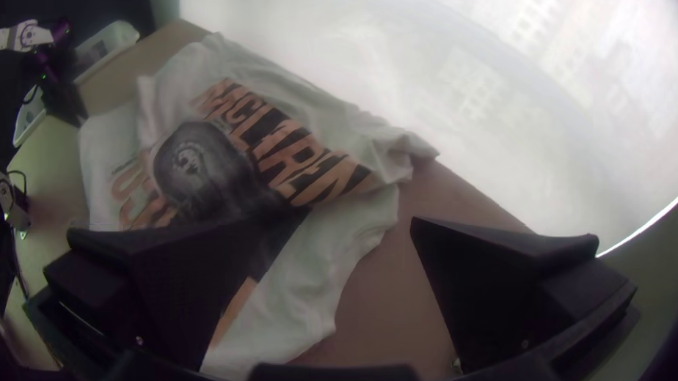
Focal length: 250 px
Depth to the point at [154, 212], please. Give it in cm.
29.4

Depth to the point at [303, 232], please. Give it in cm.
33.3

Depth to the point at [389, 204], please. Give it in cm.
37.7

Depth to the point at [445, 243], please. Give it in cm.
8.1

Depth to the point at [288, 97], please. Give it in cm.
44.2

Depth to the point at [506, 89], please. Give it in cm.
40.5

